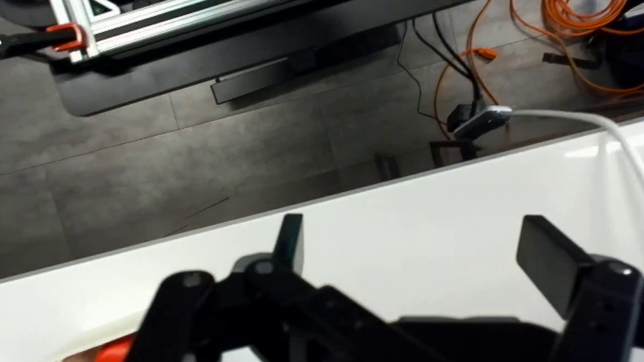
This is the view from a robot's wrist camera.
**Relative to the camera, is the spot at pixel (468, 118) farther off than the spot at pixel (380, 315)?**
Yes.

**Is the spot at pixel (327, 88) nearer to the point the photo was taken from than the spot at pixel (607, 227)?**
No.

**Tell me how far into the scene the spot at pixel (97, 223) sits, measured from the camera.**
134 centimetres.

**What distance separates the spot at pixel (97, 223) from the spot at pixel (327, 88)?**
87 centimetres.

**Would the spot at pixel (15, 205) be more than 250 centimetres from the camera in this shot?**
No.

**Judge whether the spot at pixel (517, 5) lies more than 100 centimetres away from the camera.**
Yes.

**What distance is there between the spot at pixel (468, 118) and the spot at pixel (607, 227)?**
46 centimetres.

